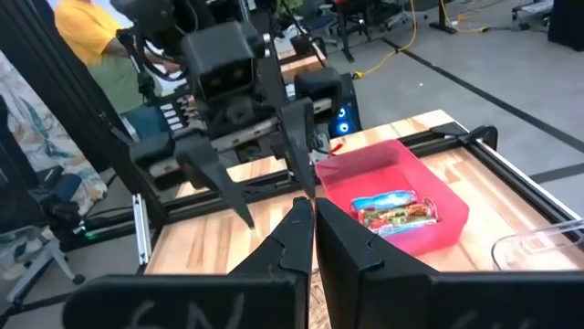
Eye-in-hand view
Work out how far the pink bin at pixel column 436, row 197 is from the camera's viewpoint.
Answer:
The pink bin at pixel column 436, row 197 sits about 0.51 m away.
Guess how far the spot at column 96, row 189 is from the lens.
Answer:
Roughly 2.91 m.
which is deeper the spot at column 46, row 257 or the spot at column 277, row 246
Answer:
The spot at column 46, row 257 is the farther one.
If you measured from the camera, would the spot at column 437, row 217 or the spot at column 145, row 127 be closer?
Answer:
Should be the spot at column 437, row 217.
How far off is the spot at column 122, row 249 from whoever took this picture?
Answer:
Depth: 2.10 m.
